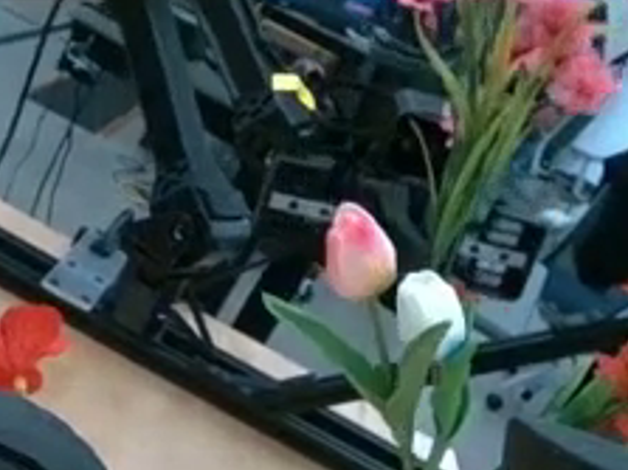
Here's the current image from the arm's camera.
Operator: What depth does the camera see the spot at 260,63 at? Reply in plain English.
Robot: The distance from the camera to the spot at 260,63 is 74.5 cm.
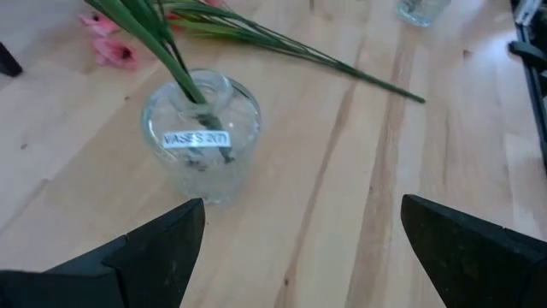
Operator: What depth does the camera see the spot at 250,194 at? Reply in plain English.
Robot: The distance from the camera to the spot at 250,194 is 22.6 cm.
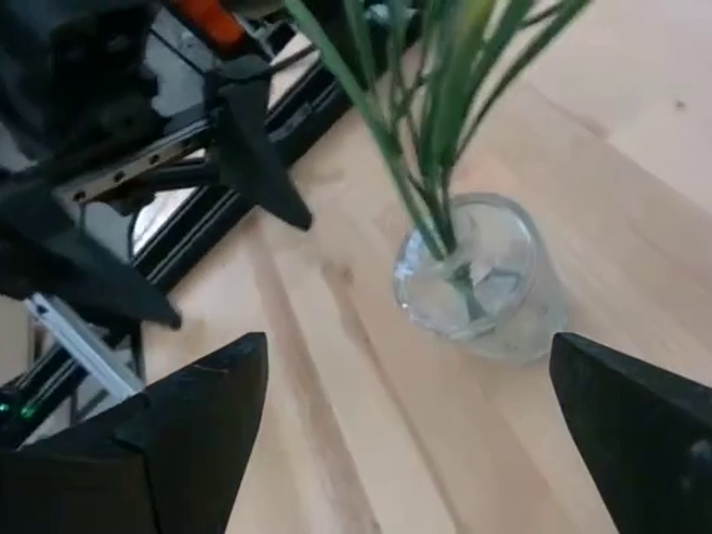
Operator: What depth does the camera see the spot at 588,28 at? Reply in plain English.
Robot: The distance from the camera to the spot at 588,28 is 30.5 cm.
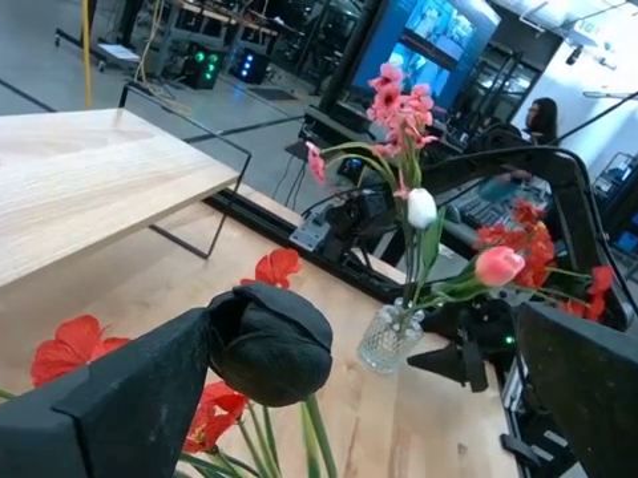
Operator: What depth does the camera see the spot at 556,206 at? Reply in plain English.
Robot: The distance from the camera to the spot at 556,206 is 53.8 cm.
